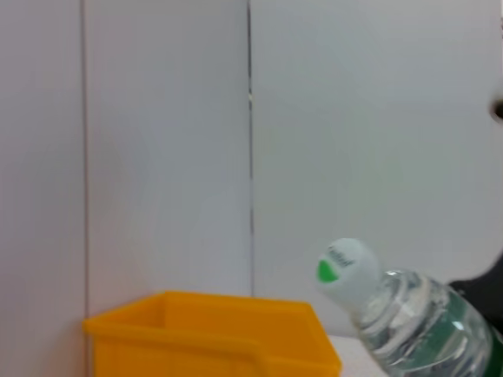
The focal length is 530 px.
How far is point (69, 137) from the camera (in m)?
0.507
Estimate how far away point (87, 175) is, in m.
0.528
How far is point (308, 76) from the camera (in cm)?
85.7
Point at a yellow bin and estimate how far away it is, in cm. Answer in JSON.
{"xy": [168, 334], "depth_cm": 47.0}
